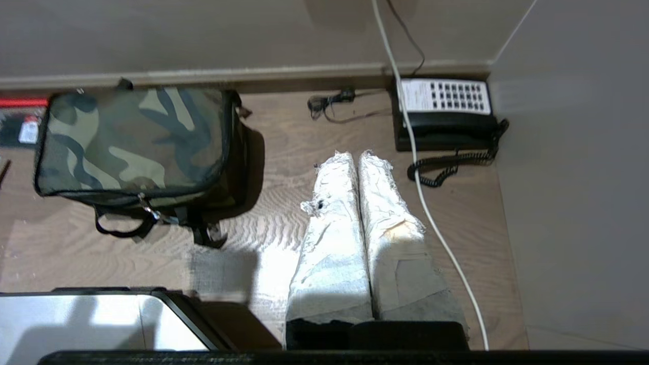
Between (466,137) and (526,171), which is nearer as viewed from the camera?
(526,171)

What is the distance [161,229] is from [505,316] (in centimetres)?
70.3

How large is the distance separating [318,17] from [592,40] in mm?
407

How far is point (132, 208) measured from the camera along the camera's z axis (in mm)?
573

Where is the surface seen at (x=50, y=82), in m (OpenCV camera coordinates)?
(-0.613, -0.224, 0.741)

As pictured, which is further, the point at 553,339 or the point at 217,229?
the point at 217,229

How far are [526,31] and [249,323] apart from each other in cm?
73.1

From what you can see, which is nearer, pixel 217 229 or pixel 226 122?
pixel 226 122

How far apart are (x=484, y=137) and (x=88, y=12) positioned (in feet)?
2.515

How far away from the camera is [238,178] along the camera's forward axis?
0.641 meters

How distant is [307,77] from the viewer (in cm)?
72.9

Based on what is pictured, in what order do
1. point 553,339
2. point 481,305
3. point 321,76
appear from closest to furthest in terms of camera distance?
point 553,339
point 481,305
point 321,76

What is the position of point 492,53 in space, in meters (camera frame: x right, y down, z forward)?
(0.344, -0.265, 0.672)

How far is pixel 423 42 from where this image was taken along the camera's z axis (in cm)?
64.4

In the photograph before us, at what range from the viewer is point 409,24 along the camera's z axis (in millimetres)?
599

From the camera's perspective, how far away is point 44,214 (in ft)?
2.336

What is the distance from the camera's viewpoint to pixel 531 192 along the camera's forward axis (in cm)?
57.5

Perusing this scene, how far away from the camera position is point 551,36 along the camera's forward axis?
50.9cm

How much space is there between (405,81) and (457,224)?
0.321 metres

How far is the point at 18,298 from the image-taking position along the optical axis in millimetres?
409

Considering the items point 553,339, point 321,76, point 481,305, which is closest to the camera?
point 553,339

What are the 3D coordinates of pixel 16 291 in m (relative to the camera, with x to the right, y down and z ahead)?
(-0.618, 0.219, 0.666)

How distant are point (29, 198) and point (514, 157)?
1.016 meters
